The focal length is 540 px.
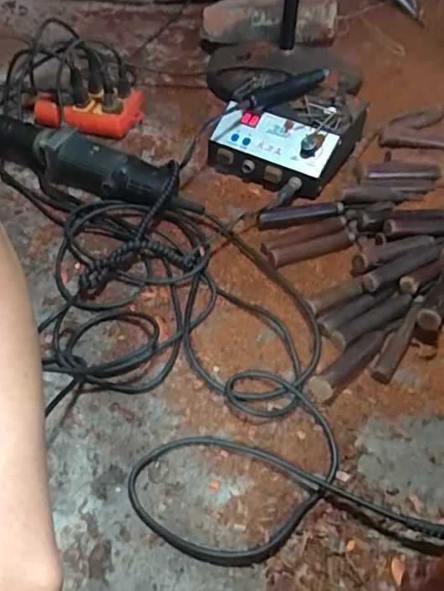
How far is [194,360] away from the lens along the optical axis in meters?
0.608

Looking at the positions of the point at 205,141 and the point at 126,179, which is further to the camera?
the point at 205,141

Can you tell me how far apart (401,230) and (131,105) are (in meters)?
0.494

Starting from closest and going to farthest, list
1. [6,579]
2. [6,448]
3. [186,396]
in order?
[6,579] < [6,448] < [186,396]

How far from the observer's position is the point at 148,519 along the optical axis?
1.622 ft

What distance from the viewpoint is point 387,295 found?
655mm

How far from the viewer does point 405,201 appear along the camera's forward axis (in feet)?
2.550

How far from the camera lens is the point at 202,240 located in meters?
0.730

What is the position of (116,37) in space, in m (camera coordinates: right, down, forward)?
(-0.236, -0.575, 1.180)

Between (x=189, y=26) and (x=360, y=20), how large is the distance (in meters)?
0.371

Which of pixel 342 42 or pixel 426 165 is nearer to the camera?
pixel 426 165

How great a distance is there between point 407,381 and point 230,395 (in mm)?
196

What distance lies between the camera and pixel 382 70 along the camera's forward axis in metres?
1.092

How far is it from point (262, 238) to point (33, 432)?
486mm

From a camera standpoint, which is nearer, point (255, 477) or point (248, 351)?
point (255, 477)

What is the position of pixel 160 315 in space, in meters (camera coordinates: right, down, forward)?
(-0.076, 0.025, 0.641)

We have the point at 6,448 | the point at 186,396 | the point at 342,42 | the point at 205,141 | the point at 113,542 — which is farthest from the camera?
the point at 342,42

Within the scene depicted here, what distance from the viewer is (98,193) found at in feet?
2.600

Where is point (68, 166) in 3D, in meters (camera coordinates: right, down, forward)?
(-0.228, -0.191, 0.779)

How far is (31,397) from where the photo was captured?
32.2 cm

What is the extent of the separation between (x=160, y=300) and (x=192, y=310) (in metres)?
0.043

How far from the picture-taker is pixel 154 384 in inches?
22.97

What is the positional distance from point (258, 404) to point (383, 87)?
0.739 m
